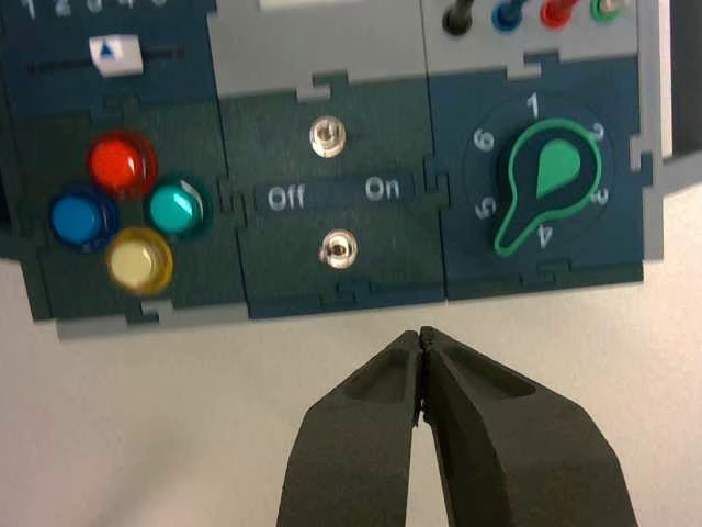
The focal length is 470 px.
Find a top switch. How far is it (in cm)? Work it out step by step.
Pixel: (116, 59)
Edge pixels: (114, 35), (118, 76)
Size in the image = sqrt((118 - 114)^2 + (76 - 35)^2) = 41 px
Real size ≈ 1.8 cm
Depth = focal length * real size / size in the image = 470 * 1.8 / 41 = 20.6 cm
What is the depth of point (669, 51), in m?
0.239
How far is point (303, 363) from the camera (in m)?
0.325
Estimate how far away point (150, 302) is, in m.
0.235
